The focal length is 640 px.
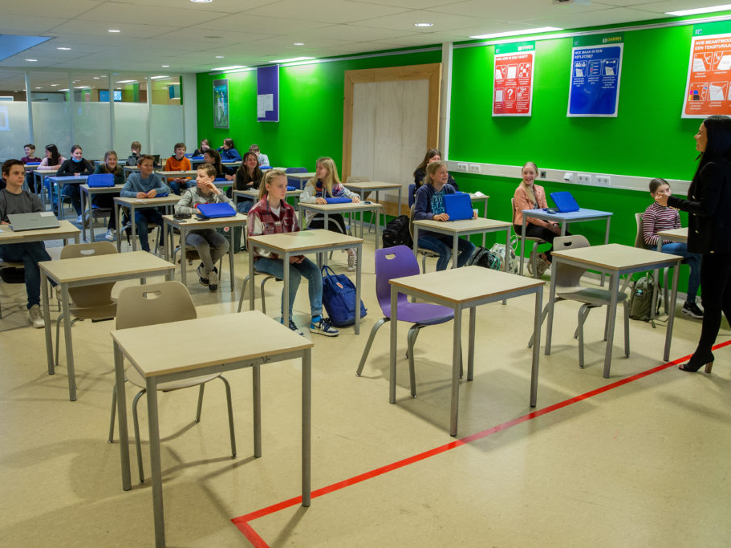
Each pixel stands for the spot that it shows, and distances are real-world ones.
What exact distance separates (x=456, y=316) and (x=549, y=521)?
1.04m

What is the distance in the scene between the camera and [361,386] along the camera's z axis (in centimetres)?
401

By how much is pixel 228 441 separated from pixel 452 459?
1132 millimetres

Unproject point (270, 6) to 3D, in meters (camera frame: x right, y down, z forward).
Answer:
(-0.87, -2.43, 5.82)

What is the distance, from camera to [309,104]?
11.0m

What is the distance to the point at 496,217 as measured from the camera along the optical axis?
321 inches

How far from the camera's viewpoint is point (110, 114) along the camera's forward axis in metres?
13.4

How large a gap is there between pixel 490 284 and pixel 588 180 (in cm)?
393

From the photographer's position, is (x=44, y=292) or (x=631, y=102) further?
(x=631, y=102)

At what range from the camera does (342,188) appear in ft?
23.2

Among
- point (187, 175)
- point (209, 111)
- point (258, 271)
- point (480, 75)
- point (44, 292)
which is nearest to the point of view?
point (44, 292)

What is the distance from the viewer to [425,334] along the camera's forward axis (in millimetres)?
5106

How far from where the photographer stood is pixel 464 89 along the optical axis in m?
8.24

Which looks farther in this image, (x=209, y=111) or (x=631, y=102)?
(x=209, y=111)

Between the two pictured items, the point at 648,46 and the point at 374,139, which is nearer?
the point at 648,46

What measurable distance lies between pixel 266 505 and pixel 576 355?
2.79m

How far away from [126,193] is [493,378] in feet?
15.5

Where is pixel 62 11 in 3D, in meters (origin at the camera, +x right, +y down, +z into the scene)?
(-3.00, -2.60, 6.33)

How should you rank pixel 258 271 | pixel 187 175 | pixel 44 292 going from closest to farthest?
1. pixel 44 292
2. pixel 258 271
3. pixel 187 175

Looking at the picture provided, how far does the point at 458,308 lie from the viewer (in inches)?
128

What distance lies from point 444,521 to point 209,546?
0.94 m

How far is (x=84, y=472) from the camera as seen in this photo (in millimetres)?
2928

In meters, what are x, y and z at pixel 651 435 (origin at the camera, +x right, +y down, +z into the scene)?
(1.53, 0.87, 3.48)
